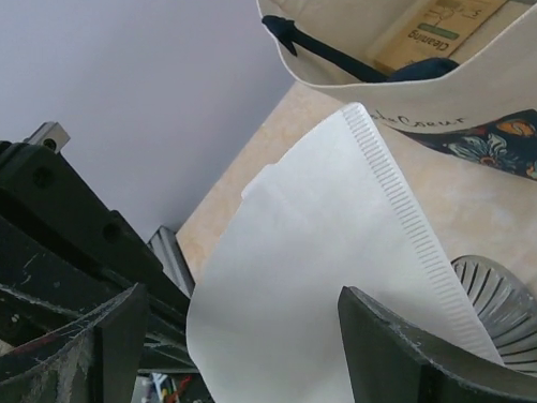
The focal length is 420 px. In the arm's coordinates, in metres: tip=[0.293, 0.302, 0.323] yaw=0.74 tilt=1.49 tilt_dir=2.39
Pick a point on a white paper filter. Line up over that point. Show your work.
White paper filter: at (331, 219)
Going straight down, the gripper lands at: (269, 307)
Offset right in the picture ≈ 0.034 m
Offset up in the picture ≈ 0.021 m
Picture right, in the arm's axes = (cos(yaw), sin(yaw)) = (cos(0.74), sin(0.74)) = (0.738, 0.674)
Picture up, in the arm's axes = (-sin(yaw), cos(yaw)) = (-0.674, 0.738)
Move = offset right × picture right + offset up × picture up = 0.034 × (0.738, 0.674) + 0.021 × (-0.674, 0.738) = (0.011, 0.038) m
Target = tip + move = (0.293, 0.302) + (0.011, 0.038) = (0.304, 0.340) m
Distance to move = √(0.011² + 0.038²) = 0.040 m
Lined up to begin with (within 0.02 m)? 0.040 ≥ 0.02, so no
